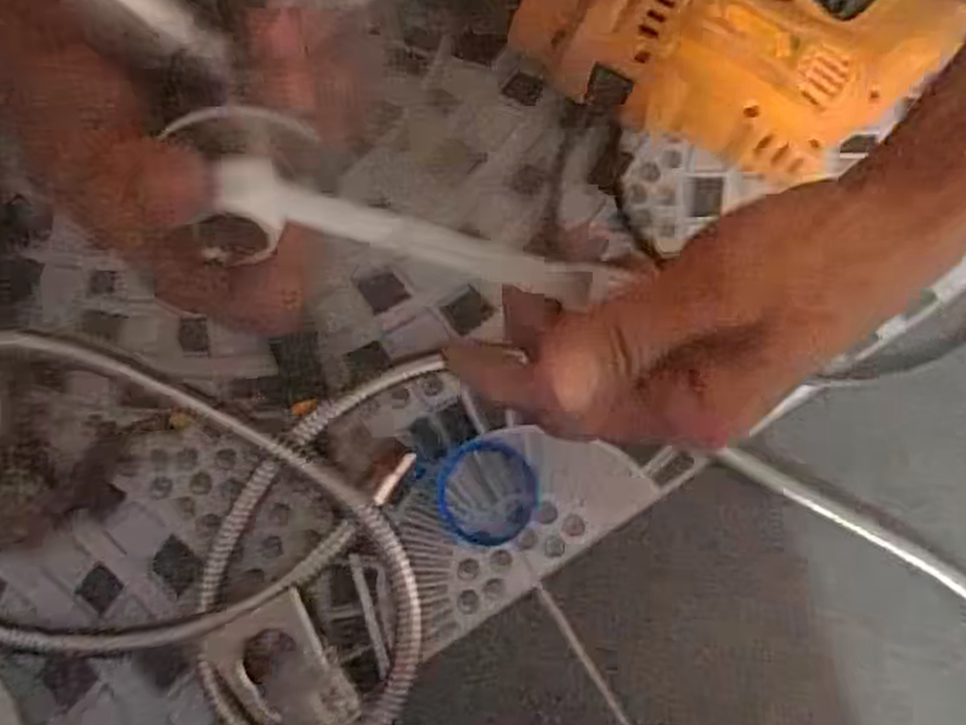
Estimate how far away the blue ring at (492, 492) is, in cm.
40.2
